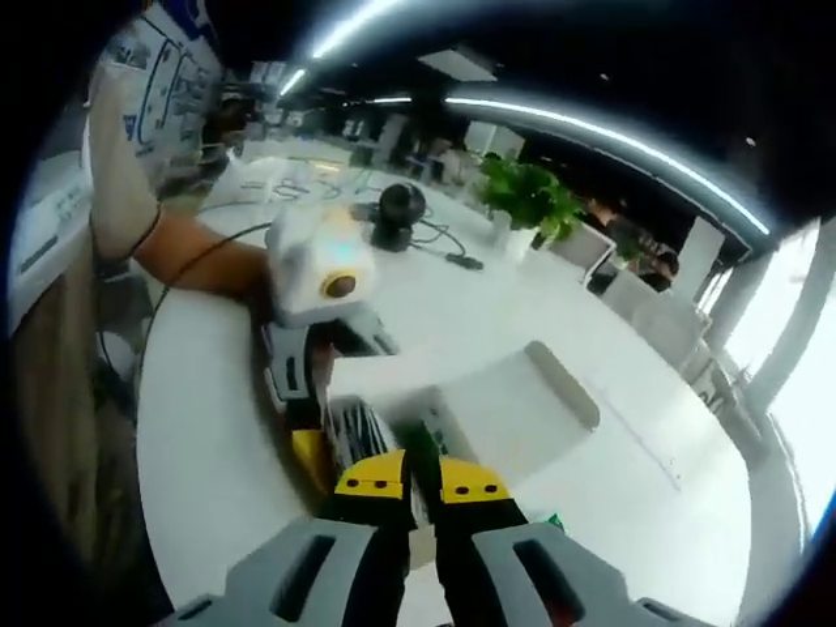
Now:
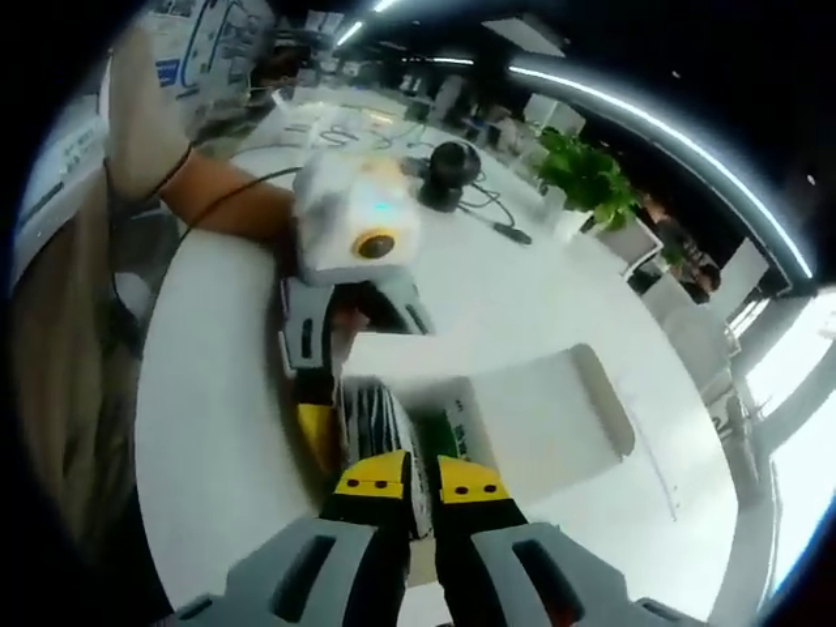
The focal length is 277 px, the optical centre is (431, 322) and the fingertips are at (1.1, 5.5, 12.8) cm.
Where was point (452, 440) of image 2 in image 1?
[433, 444]
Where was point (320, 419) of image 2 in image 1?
[313, 441]
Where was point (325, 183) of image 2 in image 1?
[292, 235]
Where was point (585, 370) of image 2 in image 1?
[540, 362]
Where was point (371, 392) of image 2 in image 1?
[355, 411]
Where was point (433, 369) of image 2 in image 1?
[405, 382]
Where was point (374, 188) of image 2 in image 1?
[333, 236]
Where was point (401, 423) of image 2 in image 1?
[385, 433]
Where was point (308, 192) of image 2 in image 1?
[279, 245]
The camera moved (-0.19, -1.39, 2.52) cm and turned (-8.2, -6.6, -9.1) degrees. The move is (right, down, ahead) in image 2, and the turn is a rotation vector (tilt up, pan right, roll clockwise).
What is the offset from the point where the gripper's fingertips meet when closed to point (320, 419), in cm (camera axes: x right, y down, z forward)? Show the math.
Match in image 1: (313, 441)
Lens distortion: too large to triangulate
Depth by eye ~ 14.4 cm
Right of the camera ~ -6.5 cm
Down from the camera ~ 5.7 cm
From the fingertips = (right, down, depth) - fingertips = (-6.5, 5.7, 14.4) - (1.1, 5.5, 12.8) = (-7.6, 0.2, 1.6) cm
Between the fingers? no
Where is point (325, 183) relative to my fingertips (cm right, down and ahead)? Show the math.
Match in image 1: (292, 235)
Lens distortion: too large to triangulate
Depth by eye ~ 13.8 cm
Right of the camera ~ -6.2 cm
Down from the camera ~ -8.1 cm
From the fingertips = (right, down, depth) - fingertips = (-6.2, -8.1, 13.8) - (1.1, 5.5, 12.8) = (-7.3, -13.6, 1.0) cm
Between the fingers? no
